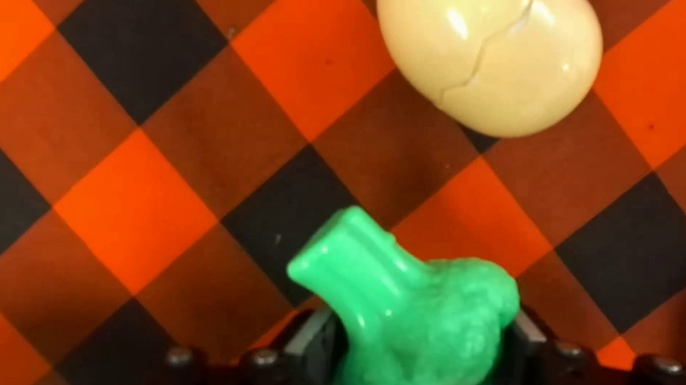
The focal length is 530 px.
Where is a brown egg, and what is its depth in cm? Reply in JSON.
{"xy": [496, 65], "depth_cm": 13.5}
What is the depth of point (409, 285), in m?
0.15
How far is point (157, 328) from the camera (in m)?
0.19
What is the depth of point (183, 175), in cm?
18.2
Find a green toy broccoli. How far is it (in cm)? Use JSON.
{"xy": [416, 324], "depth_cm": 14.2}
